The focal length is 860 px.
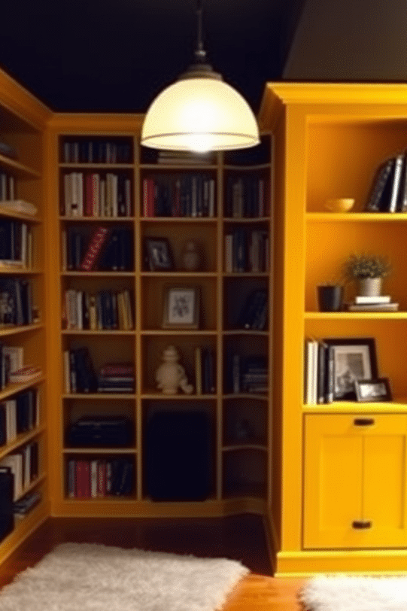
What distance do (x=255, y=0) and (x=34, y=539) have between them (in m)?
2.81

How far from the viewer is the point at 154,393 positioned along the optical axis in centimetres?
500

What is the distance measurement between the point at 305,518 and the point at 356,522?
0.24 meters

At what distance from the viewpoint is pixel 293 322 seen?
3869 millimetres

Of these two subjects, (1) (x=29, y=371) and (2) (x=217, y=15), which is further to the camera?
(1) (x=29, y=371)

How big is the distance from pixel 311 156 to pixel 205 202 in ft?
2.88

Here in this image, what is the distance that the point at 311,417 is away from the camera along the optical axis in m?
3.85

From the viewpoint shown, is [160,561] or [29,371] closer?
[160,561]

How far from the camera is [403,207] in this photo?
12.8ft

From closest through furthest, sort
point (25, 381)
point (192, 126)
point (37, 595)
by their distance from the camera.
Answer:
1. point (192, 126)
2. point (37, 595)
3. point (25, 381)

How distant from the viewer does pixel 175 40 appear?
4.17m

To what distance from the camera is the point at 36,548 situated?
426 centimetres

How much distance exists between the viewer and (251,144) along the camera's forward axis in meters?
3.04

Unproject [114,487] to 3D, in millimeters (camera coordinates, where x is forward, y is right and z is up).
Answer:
(4920, -517, -1061)

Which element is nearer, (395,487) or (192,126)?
(192,126)

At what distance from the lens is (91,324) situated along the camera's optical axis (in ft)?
16.3

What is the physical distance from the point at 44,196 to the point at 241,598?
2480mm

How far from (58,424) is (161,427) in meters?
0.61

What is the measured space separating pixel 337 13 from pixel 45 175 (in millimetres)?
2357

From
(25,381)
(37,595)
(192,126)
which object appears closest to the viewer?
(192,126)

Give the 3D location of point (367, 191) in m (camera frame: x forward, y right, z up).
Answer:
(4.23, 0.80, 0.55)

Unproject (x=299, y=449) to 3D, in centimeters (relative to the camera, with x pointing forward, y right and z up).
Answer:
(384, 44, -65)

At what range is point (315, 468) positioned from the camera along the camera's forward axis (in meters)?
3.83
